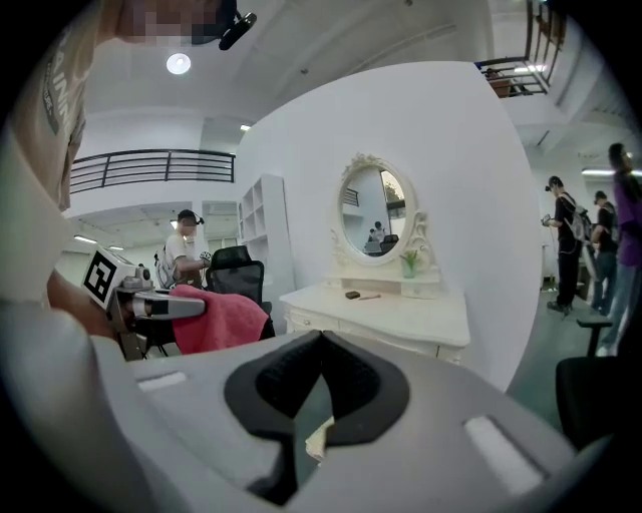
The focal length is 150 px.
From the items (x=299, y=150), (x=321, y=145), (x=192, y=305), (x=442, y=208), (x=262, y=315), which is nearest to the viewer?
(x=192, y=305)

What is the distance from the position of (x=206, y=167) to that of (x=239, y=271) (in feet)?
10.977

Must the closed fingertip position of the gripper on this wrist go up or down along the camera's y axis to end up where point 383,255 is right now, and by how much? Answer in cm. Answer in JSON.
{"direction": "up", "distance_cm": 4.9}

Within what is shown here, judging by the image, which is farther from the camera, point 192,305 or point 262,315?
point 262,315

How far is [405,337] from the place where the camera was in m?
0.415

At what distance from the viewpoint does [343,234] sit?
1.080 meters

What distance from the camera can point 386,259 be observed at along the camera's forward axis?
0.868 m

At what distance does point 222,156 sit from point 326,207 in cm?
373.1

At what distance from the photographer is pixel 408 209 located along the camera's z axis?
0.739 m

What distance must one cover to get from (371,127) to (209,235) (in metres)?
3.713

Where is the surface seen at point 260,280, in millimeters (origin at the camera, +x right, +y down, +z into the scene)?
(-532, 213, 1233)

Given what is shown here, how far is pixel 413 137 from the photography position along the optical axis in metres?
0.658

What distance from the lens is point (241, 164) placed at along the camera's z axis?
2.711 m

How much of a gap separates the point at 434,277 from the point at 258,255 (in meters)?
1.852

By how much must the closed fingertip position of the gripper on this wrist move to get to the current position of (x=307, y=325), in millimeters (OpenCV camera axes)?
(-78, 344, 704)

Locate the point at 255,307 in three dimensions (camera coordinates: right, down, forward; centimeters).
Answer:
(-11.4, 8.8, 23.6)

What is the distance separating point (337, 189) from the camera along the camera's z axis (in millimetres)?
1050

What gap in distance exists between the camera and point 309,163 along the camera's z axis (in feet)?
4.215

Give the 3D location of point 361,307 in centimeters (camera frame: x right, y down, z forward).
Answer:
(18.6, 24.6, 68.2)

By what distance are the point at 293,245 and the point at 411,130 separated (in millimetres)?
1430

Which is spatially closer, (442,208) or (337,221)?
(442,208)

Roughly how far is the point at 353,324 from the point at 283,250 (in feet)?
4.007

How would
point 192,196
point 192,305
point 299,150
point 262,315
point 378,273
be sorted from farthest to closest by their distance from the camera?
point 192,196, point 299,150, point 378,273, point 262,315, point 192,305

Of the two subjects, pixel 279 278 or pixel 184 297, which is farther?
pixel 279 278

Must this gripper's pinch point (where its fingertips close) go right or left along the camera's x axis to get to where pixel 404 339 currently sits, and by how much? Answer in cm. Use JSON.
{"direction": "right", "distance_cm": 27.6}

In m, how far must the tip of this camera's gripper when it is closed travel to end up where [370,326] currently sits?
0.502

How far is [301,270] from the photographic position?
5.169 ft
